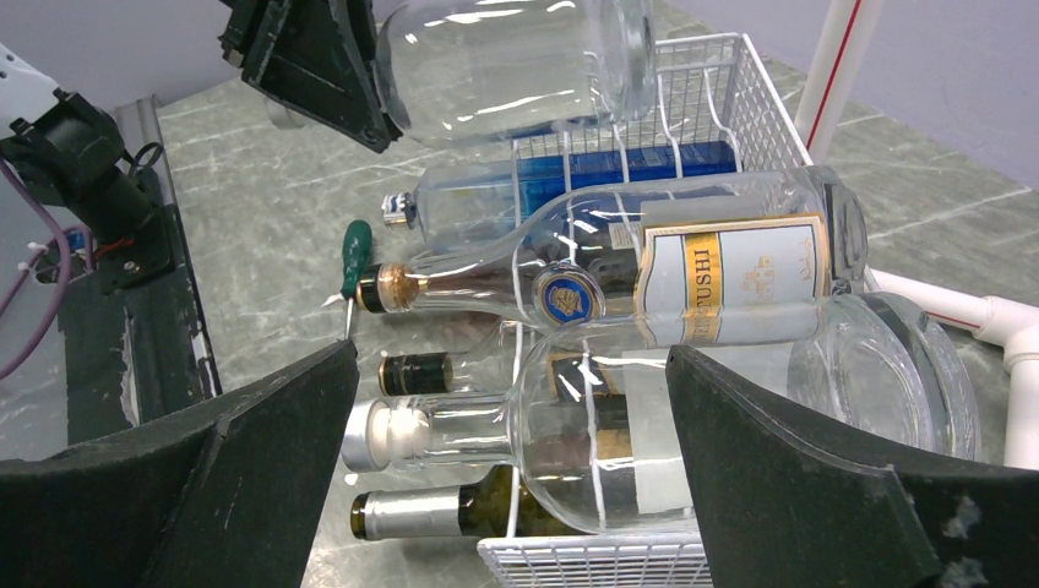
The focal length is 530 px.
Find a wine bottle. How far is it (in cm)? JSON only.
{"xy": [643, 248], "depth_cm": 24.7}
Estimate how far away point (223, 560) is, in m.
0.09
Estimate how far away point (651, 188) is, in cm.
27.9
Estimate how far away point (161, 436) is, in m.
0.08
